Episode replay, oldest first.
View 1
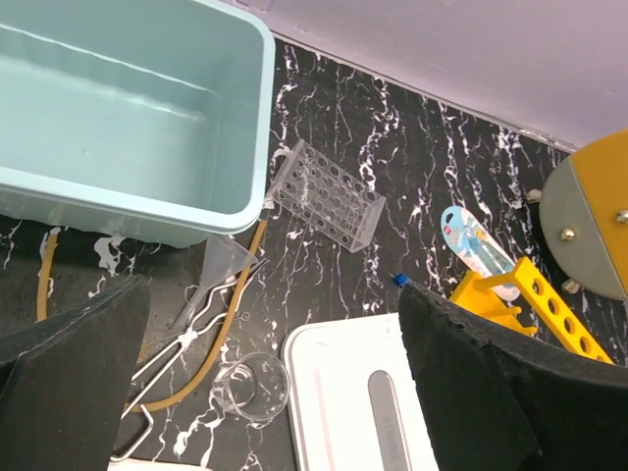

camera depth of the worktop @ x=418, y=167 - 64.5 cm
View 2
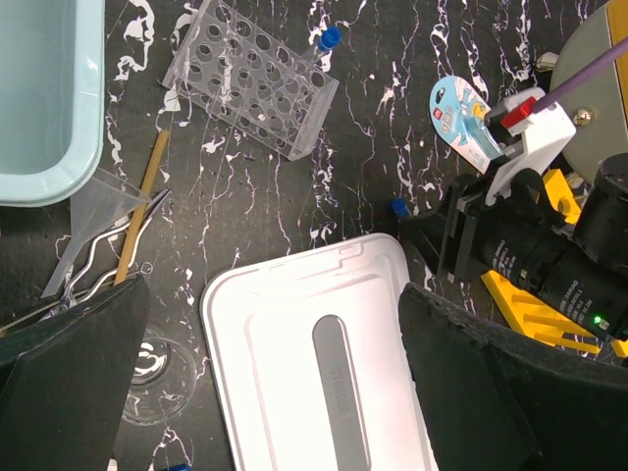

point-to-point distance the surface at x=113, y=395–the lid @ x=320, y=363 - 29.0 cm
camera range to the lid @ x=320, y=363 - 39.0 cm
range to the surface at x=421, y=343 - 13.0 cm
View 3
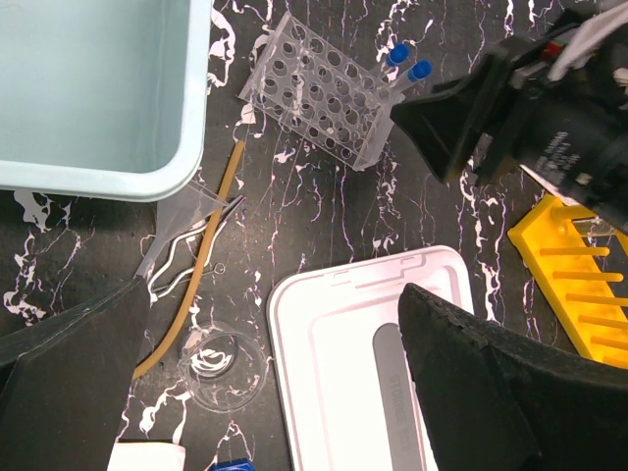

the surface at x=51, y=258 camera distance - 30.7 cm
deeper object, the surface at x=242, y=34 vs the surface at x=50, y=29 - the surface at x=242, y=34
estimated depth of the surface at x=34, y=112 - 30.1 cm
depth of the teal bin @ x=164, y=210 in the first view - 29.0 cm
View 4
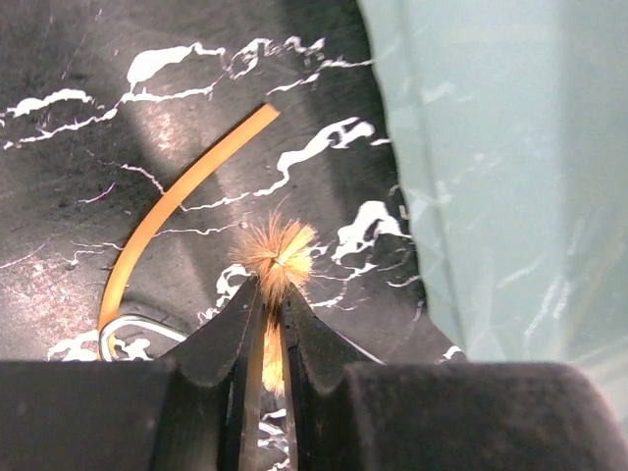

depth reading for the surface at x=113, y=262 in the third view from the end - 31.7 cm
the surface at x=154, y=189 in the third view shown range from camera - 20.3 cm
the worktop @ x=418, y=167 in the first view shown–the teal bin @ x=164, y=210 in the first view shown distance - 44.6 cm
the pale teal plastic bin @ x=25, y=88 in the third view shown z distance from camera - 30.0 cm
